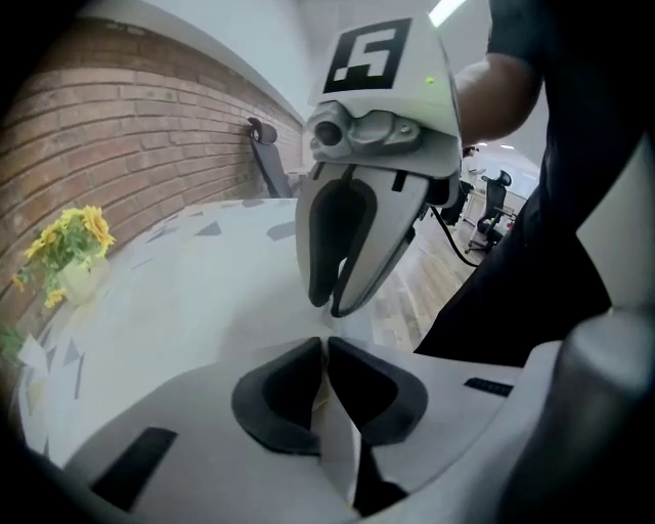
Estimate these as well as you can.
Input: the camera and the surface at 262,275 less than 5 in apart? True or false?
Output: False
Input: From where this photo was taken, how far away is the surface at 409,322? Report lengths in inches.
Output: 37.3 in
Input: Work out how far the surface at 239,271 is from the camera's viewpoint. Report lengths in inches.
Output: 7.3 in
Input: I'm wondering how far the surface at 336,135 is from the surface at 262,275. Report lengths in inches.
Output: 6.4 in
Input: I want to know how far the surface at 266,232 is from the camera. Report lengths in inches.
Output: 10.8 in
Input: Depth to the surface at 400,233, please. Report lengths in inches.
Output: 3.7 in
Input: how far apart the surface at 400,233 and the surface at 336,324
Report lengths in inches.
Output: 3.6 in
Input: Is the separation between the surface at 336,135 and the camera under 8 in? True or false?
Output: True
